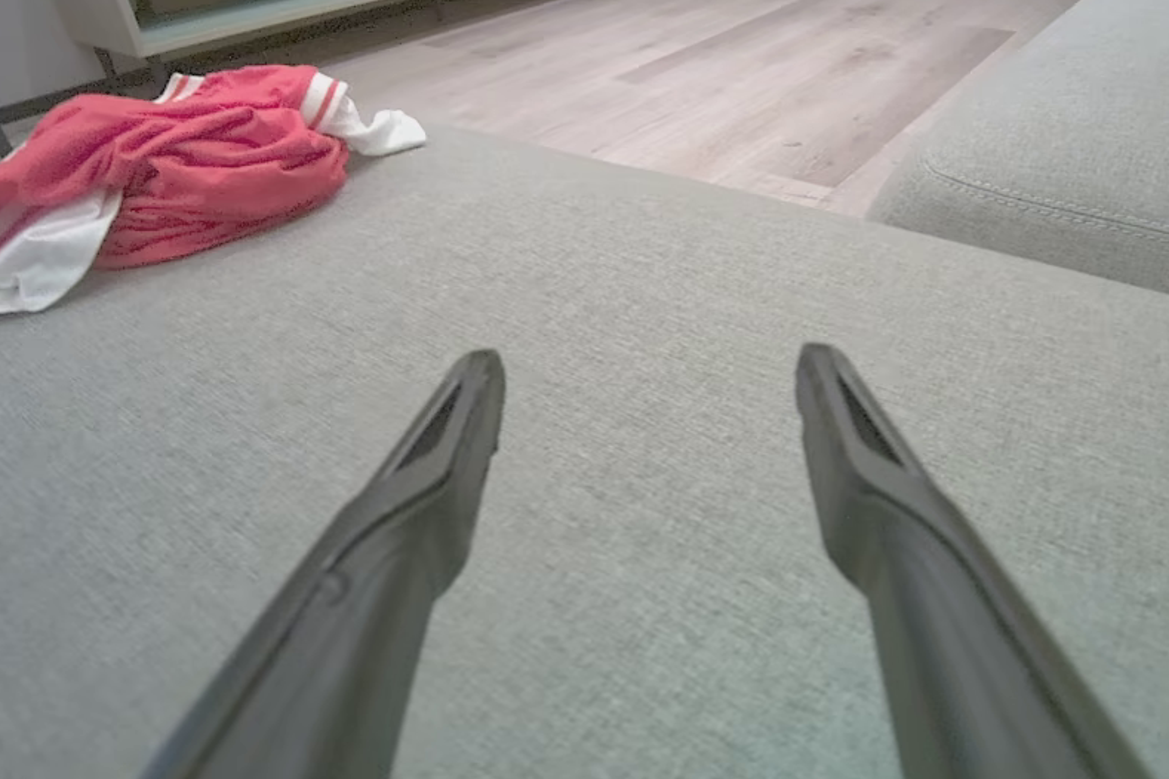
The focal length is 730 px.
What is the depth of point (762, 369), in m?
0.24
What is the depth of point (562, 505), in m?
0.20
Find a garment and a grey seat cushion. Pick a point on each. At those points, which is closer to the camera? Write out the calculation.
Garment: at (141, 181), depth: about 33.2 cm
Grey seat cushion: at (17, 502), depth: about 21.6 cm
Comparison: 21.6 < 33.2
Closer: grey seat cushion
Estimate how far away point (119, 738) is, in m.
0.16
